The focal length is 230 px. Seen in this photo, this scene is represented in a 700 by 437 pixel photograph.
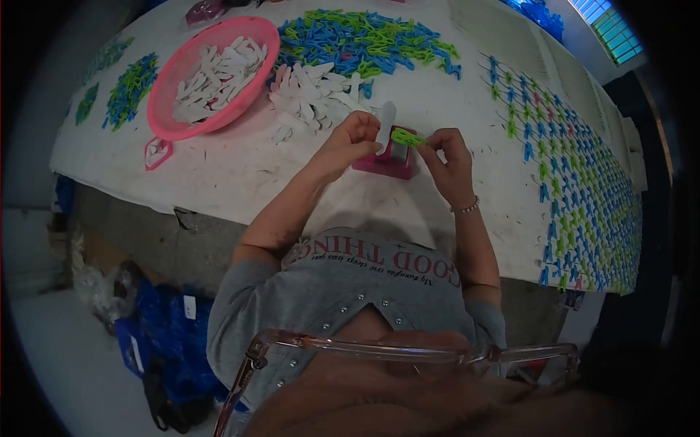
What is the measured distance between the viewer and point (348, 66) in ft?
1.333

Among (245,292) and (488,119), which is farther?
(488,119)

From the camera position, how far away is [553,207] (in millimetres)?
410

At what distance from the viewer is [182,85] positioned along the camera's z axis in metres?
0.387

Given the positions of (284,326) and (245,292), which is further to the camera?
(245,292)

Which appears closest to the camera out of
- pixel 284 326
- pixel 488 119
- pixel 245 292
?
pixel 284 326

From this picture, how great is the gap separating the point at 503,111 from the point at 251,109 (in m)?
0.624

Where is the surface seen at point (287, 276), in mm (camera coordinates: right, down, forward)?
(-70, 63, 262)

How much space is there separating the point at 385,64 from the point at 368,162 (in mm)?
259

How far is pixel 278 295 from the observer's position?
0.234m

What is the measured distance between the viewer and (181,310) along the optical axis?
963mm

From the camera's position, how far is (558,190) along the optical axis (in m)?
0.407

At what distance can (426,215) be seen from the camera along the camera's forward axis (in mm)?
432

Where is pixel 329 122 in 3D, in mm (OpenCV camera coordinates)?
(-31, -204, 417)

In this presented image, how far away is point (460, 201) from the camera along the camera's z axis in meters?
0.296

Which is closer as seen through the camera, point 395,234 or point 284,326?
point 284,326

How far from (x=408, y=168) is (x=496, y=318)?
1.001 ft

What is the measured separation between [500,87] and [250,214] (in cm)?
71.1

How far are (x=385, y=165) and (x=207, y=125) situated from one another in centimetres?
35.4

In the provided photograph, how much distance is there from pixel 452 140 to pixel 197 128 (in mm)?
441

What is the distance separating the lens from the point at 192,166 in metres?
0.432

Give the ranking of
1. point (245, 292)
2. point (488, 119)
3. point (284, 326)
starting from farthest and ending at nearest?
1. point (488, 119)
2. point (245, 292)
3. point (284, 326)

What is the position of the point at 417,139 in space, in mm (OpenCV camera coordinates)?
(103, -122, 296)
